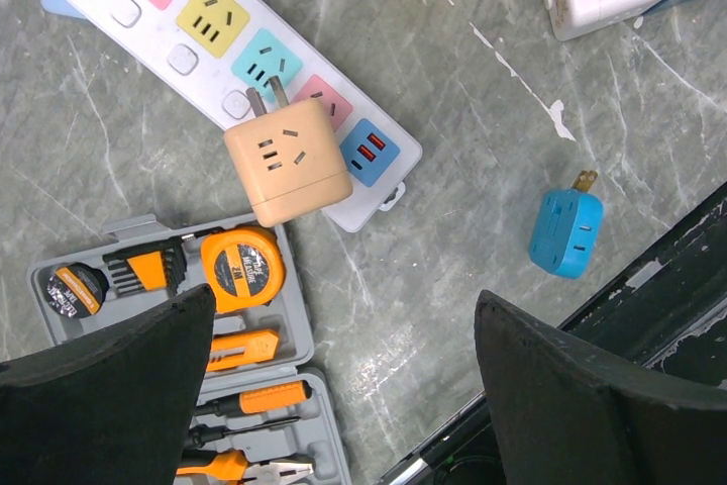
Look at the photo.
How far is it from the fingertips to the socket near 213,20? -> 215 mm
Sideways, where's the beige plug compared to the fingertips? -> 38 mm left
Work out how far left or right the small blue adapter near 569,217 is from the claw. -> 137 mm right
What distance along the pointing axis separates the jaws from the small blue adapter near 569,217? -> 109 mm
